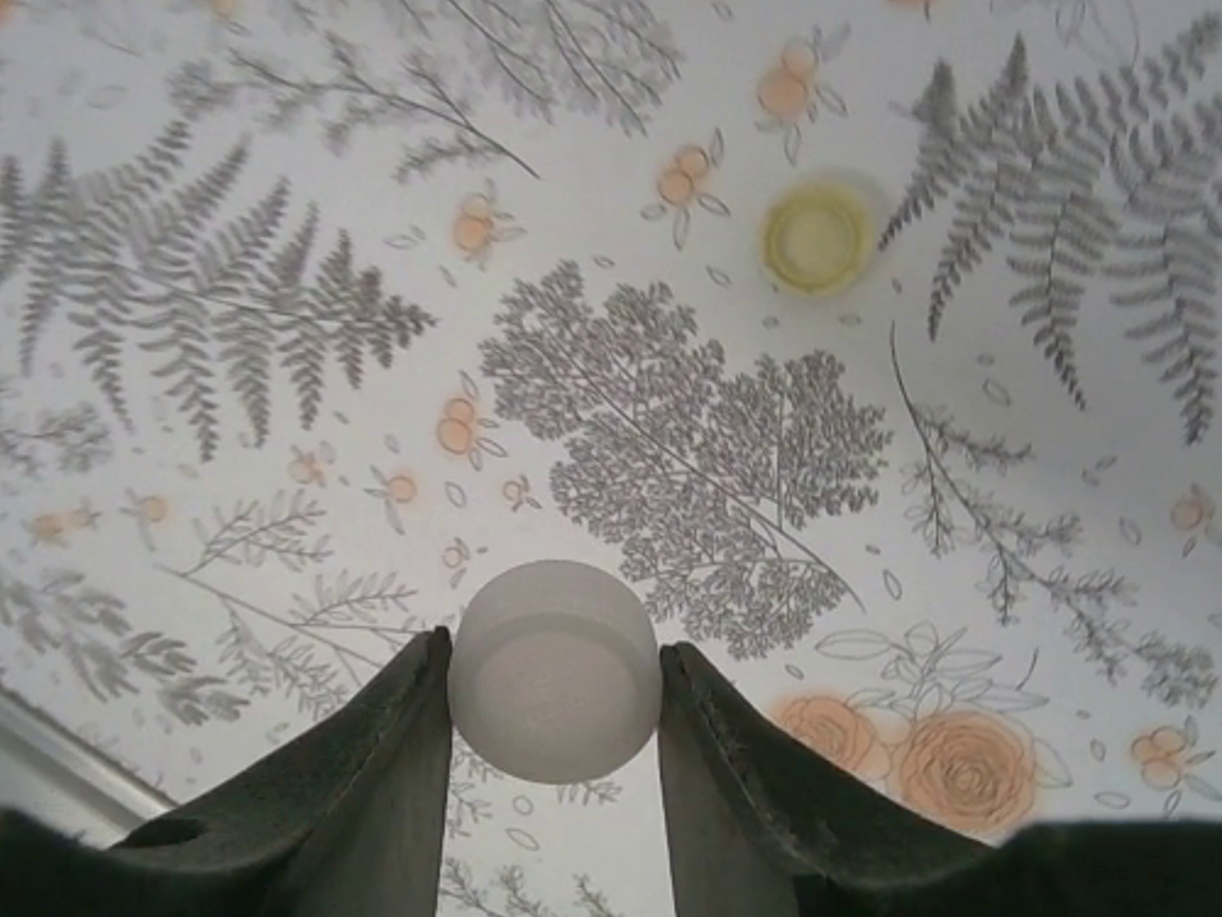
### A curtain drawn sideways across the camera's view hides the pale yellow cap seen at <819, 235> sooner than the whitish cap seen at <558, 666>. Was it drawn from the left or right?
right

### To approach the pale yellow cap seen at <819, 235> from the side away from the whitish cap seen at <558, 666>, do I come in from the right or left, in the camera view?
right

